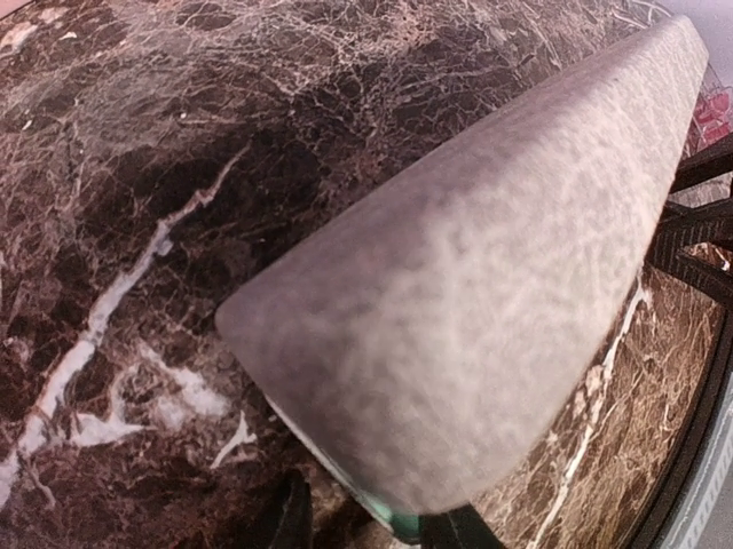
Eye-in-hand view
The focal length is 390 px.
Prompt: Is the point at x=663, y=236 nearer to the camera than the point at x=133, y=435, or the other way round?
Response: the point at x=133, y=435

Prompt: Is the point at x=302, y=30 nearer to the camera than the point at x=176, y=165, or the other way round?
Response: the point at x=176, y=165

Prompt: Is the point at x=333, y=132 nearer to the camera than the point at x=202, y=410, or the other way round?
Response: the point at x=202, y=410

Prompt: I'd like the distance from the camera to the point at x=46, y=286.
Response: Looks like 0.080 m.

Prompt: Measure the straight-line distance from the point at x=46, y=286 to the point at x=202, y=410.
Response: roughly 0.053 m

